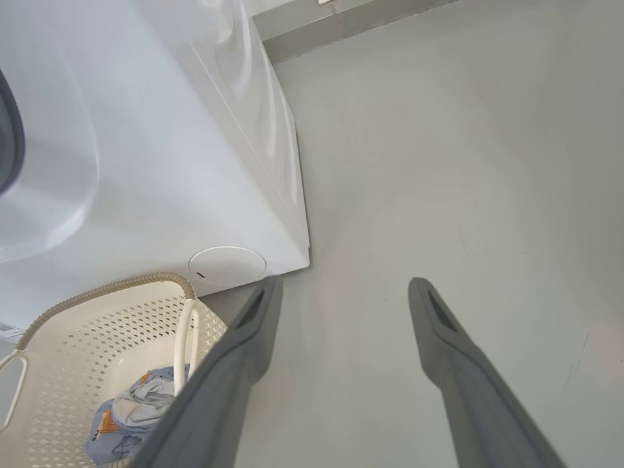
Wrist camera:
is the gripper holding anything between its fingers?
no, it's empty
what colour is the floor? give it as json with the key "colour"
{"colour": "grey"}
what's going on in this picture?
a gripper is held over a smooth grey floor, with a white front-loading appliance and a laundry basket with some fabric in it off to the left.
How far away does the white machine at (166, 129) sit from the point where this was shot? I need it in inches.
11.1
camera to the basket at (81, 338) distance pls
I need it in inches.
19.1
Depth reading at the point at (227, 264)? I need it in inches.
18.1
